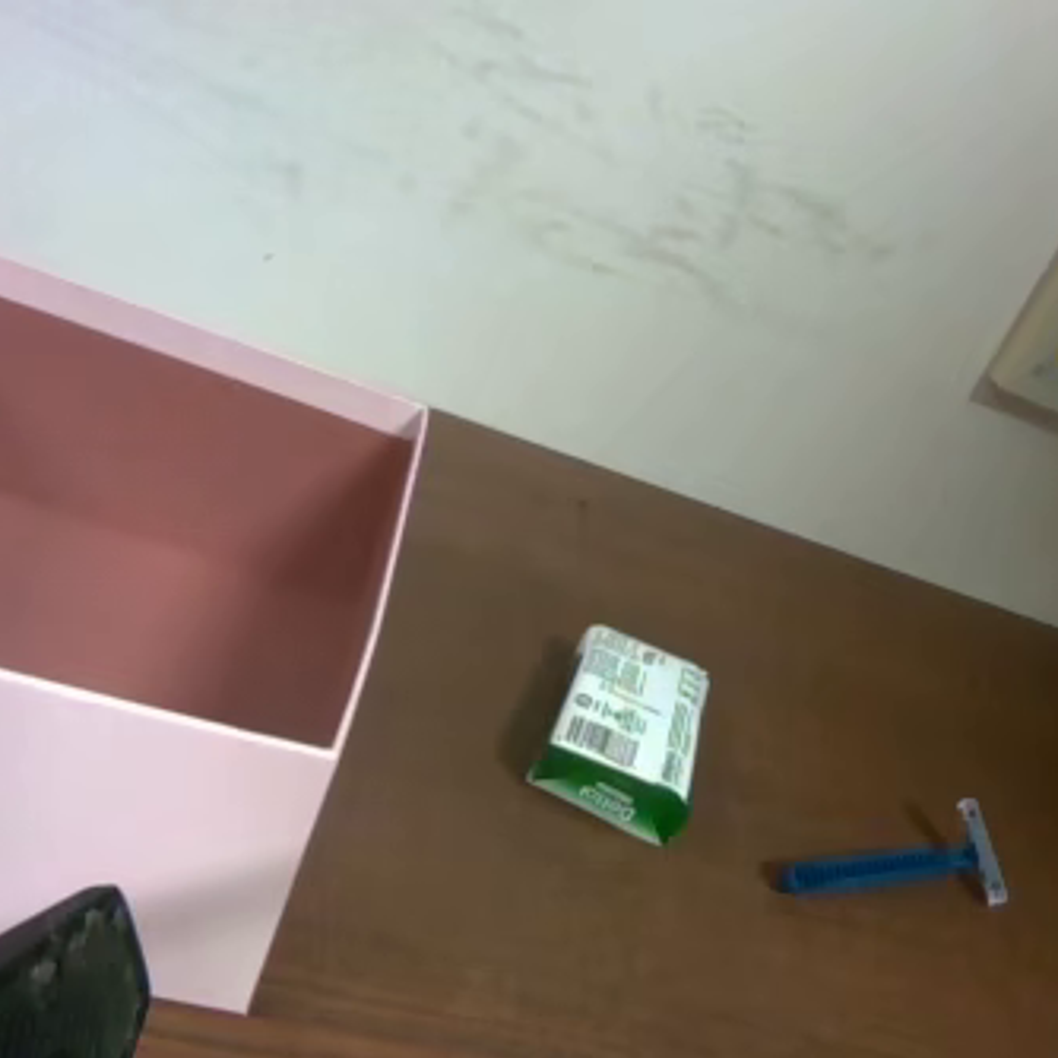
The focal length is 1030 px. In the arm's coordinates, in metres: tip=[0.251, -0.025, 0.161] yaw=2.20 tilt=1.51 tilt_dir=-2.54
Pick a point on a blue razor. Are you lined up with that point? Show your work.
Blue razor: pixel (850, 872)
Going straight down, the gripper lands: below the image
Error right in the image ≈ 0.161 m
Error up in the image ≈ 0.227 m
Image right, in the arm's axes = (cos(yaw), sin(yaw)) = (cos(2.20), sin(2.20)) = (-0.589, 0.808)
Image up, in the arm's axes = (-sin(yaw), cos(yaw)) = (-0.808, -0.589)
Move = error right * image right + error up * image up = 0.161 * (-0.589, 0.808) + 0.227 * (-0.808, -0.589) = (-0.278, -0.004) m
Target = tip + move = (0.251, -0.025) + (-0.278, -0.004) = (-0.027, -0.029) m
Distance to move = sqrt((-0.278)^2 + (-0.004)^2) = 0.278 m
Lined up (within 0.02 m)? 0.278 >= 0.02, so no
